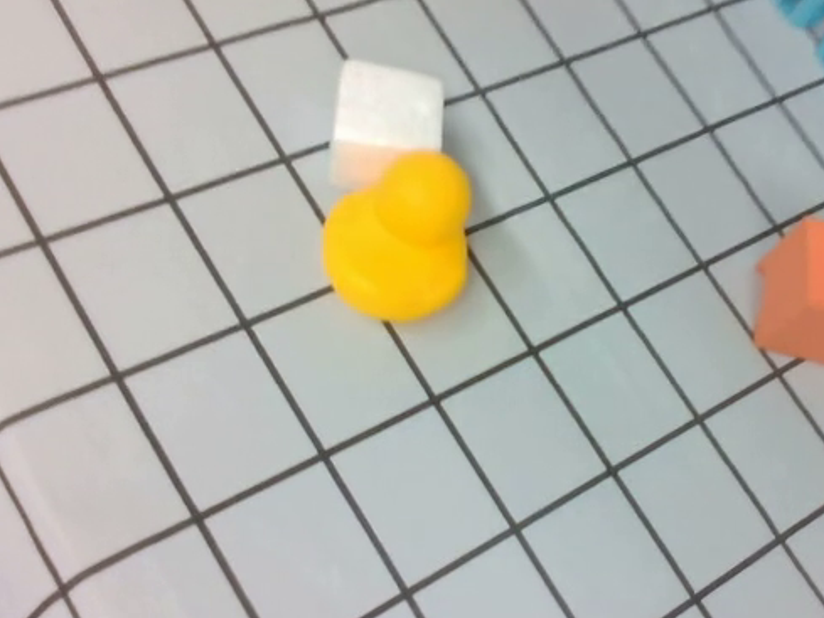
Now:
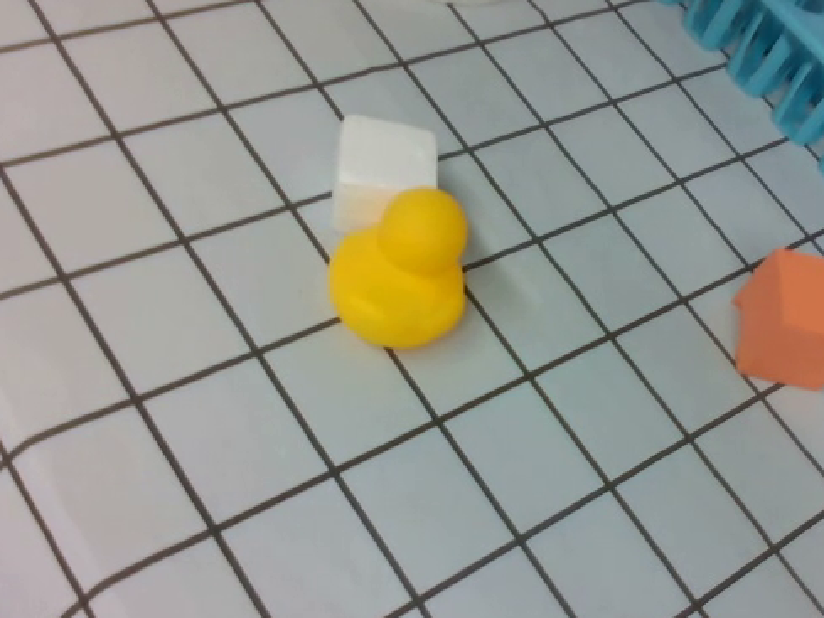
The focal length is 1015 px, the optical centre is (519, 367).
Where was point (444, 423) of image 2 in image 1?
[441, 402]
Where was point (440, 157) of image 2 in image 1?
[448, 104]
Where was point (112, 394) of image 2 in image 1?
[92, 371]
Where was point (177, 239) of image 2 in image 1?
[163, 197]
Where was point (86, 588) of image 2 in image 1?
[66, 578]
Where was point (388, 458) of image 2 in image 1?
[381, 441]
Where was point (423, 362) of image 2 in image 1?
[422, 336]
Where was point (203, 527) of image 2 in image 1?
[186, 515]
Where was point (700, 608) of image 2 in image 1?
[698, 602]
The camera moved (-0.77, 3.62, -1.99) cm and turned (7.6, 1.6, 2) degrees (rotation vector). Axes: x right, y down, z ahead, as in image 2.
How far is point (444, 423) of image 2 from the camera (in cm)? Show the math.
In image 1: (441, 402)
Lens distortion: small
Without the rotation = (441, 402) rotated by (-7.6, -1.6, -2) degrees = (415, 542)
Shift in y = 542 − 423 = 119 px
Pixels from centre = 542 − 367 = 175 px
Depth = (focal length × move down − pixels from centre × move ahead) / shift = (1015 × 3.62 − 175 × (-1.99)) / 119 = (3674.3 − (-348.25)) / 119 = 4022.55 / 119 = 33.8 cm
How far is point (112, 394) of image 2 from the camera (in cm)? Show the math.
In image 1: (92, 371)
Lens distortion: small
Without the rotation = (92, 371) rotated by (-7.6, -1.6, -2) degrees = (56, 523)
Shift in y = 523 − 394 = 129 px
Pixels from centre = 523 − 367 = 156 px
Depth = (focal length × move down − pixels from centre × move ahead) / shift = (1015 × 3.62 − 156 × (-1.99)) / 129 = (3674.3 − (-310.44)) / 129 = 3984.74 / 129 = 30.9 cm
